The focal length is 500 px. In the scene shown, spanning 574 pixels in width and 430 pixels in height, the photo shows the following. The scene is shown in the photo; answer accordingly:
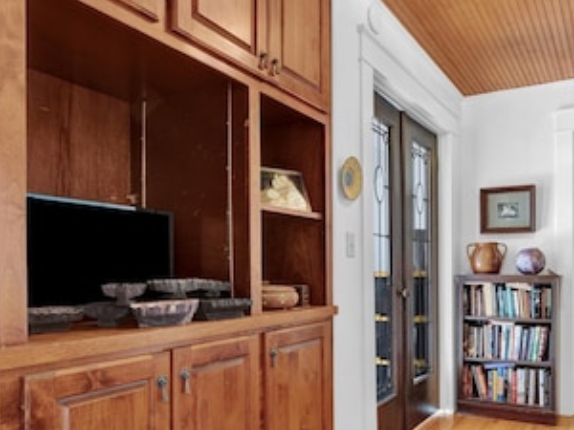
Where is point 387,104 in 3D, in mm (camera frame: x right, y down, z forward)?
(652, -681, 3145)

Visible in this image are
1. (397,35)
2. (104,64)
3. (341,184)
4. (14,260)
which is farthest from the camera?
(397,35)

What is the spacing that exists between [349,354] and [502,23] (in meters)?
2.13

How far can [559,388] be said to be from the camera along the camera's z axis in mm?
3129

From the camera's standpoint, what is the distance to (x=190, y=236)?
1956 millimetres

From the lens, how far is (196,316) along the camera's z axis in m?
1.69

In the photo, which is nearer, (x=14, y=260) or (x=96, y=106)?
(x=14, y=260)

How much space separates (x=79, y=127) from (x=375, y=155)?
63.1 inches

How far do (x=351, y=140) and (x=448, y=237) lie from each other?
1688 mm

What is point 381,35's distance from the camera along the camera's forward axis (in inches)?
112

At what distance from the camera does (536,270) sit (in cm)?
332

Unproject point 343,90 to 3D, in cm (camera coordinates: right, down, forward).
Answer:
(29, -58, 245)

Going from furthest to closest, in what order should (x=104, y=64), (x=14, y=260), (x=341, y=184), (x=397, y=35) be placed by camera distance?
(x=397, y=35), (x=341, y=184), (x=104, y=64), (x=14, y=260)

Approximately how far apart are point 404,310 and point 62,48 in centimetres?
236

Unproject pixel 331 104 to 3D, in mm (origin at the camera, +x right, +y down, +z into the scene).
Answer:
(229, -494, 2347)

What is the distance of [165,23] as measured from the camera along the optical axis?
1630 millimetres

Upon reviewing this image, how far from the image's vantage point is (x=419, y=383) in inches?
132

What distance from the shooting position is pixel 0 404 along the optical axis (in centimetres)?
114

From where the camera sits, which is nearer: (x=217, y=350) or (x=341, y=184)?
(x=217, y=350)

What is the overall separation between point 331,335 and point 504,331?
1.88 metres

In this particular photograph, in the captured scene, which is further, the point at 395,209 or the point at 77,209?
the point at 395,209

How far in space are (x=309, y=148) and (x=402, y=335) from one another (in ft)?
5.08

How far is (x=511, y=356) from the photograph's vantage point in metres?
3.35
